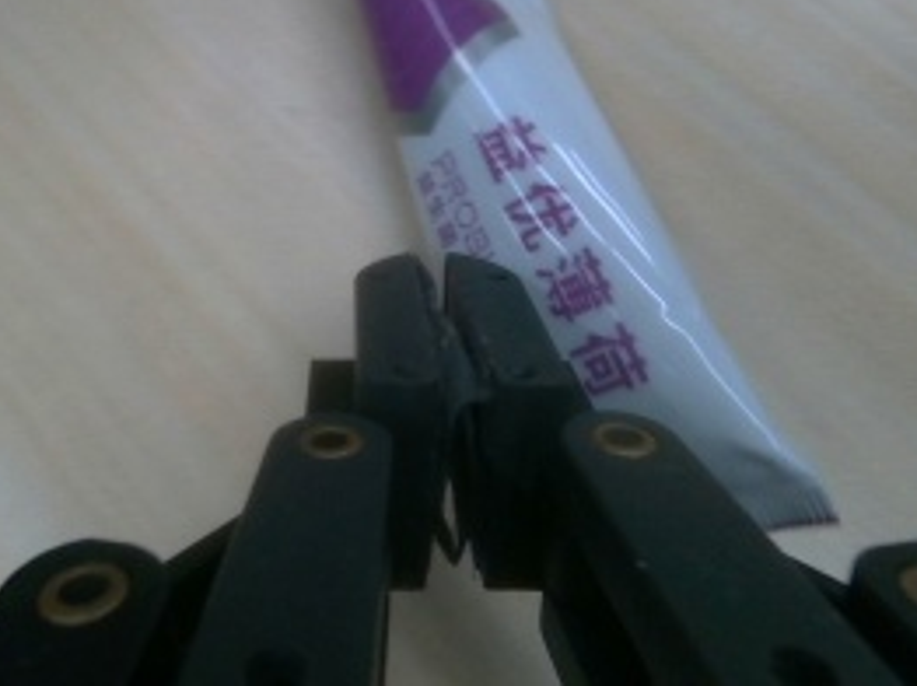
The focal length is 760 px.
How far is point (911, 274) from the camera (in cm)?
12.8
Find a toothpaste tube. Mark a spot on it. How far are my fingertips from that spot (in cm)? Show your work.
Where the fingertips would meet: pixel (419, 310), depth ≈ 11.2 cm
Toothpaste tube: pixel (533, 204), depth ≈ 10.2 cm
Forward = object depth - fingertip depth = 10.2 - 11.2 = -1.0 cm
Right of the fingertips ≈ 1.4 cm
Down from the fingertips ≈ -1.5 cm
Total distance = sqrt(forward^2 + right^2 + down^2) = sqrt((-1.0)^2 + 1.4^2 + (-1.5)^2) = 2.3 cm
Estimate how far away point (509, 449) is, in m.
0.073
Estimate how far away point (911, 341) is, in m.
0.124
